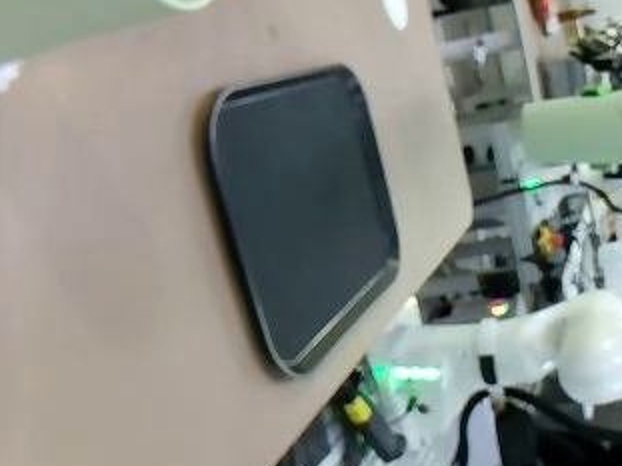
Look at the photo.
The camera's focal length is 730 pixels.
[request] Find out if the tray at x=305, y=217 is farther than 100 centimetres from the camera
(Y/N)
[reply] N
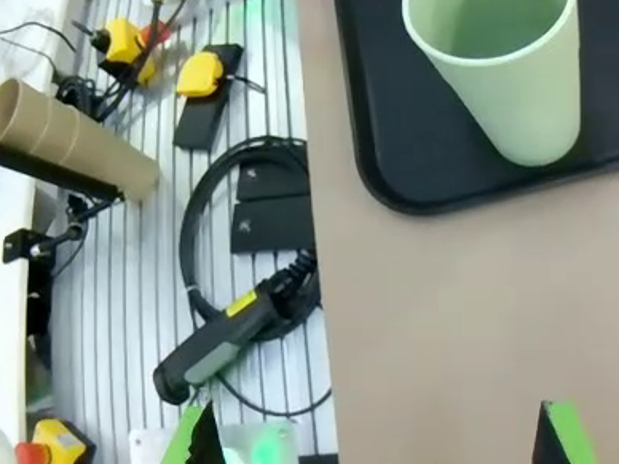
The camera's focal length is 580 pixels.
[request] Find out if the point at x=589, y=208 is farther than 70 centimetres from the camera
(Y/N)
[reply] N
